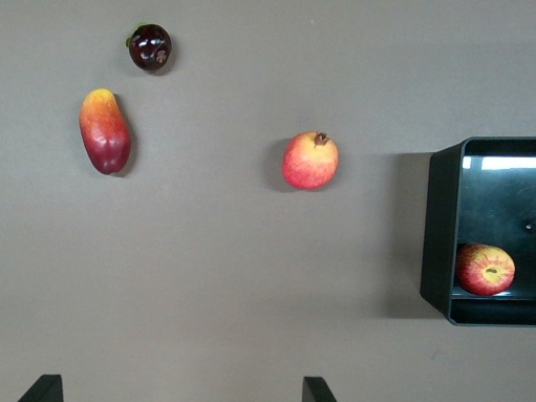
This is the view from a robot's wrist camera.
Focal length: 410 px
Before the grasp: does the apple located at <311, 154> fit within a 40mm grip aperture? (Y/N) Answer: N
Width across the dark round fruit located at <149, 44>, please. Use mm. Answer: About 58mm, judging by the image.
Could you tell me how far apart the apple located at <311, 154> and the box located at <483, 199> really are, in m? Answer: About 0.287m apart.
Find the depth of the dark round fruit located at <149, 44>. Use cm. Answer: Estimated at 55.8cm.
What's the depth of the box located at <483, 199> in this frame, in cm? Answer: Roughly 60.3cm.
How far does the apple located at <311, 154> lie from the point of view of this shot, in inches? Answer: I'd estimate 21.2in.
